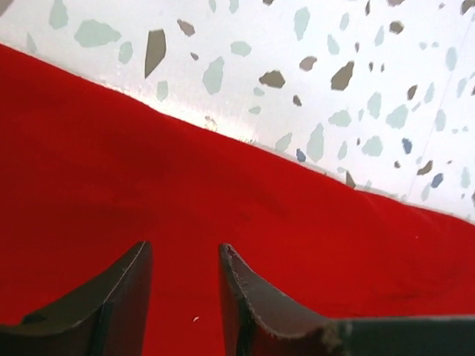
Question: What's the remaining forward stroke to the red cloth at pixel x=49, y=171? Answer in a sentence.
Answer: The fingertips would draw level with the red cloth after a forward move of 4.6 centimeters.

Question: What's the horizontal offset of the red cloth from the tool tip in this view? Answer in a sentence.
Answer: The horizontal offset in the image from the tool tip to the red cloth is 7.2 centimeters to the left.

